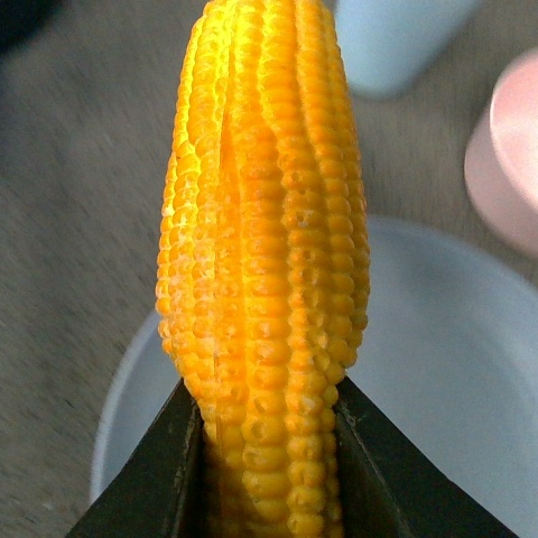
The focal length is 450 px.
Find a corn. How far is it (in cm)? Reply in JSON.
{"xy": [262, 275], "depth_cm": 7.9}
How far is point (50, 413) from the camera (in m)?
0.220
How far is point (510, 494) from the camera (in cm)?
21.0
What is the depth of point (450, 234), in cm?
27.3
